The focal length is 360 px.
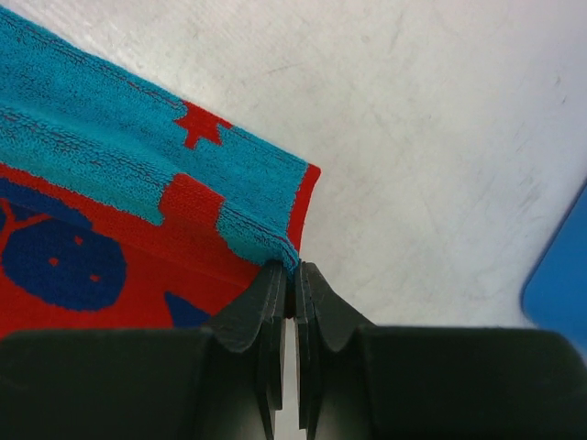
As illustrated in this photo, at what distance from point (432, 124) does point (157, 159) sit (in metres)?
0.180

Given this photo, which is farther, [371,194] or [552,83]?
[552,83]

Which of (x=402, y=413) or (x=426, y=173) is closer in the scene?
(x=402, y=413)

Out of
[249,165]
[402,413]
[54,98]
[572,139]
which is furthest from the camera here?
[572,139]

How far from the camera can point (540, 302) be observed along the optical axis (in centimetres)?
26.9

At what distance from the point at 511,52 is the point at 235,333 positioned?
11.35 inches

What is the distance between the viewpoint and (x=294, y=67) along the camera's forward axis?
0.209m

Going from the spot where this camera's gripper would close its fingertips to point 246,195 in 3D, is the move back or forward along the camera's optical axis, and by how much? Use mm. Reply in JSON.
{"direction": "forward", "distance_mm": 47}

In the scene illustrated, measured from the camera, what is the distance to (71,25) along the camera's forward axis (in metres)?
0.172

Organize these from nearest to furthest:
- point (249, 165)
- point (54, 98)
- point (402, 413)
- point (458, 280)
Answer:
point (402, 413) → point (54, 98) → point (249, 165) → point (458, 280)

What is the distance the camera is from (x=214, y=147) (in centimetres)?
19.1

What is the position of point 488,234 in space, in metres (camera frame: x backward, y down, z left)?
(-0.269, 0.012, -0.148)

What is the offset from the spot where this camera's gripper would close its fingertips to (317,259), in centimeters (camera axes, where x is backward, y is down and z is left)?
(-7.9, 0.7, -1.9)

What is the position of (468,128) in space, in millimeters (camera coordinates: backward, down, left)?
(-253, -63, -124)

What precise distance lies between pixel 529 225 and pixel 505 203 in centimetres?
3.2

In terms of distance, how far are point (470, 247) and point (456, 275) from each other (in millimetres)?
24

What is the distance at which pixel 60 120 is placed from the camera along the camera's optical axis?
152 millimetres

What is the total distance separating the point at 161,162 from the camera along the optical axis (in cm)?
15.5

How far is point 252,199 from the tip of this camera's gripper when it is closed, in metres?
0.059

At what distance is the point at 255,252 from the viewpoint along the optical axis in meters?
0.148

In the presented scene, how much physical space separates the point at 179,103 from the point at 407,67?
14.6 cm

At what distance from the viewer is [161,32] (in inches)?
7.28

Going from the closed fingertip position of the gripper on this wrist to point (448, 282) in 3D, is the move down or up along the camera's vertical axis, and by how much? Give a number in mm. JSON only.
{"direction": "down", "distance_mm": 28}

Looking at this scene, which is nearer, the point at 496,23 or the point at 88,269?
the point at 88,269

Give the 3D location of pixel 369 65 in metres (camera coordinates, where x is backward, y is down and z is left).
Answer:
(-0.224, -0.095, -0.048)

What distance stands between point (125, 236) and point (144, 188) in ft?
0.087

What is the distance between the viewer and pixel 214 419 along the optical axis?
0.037 metres
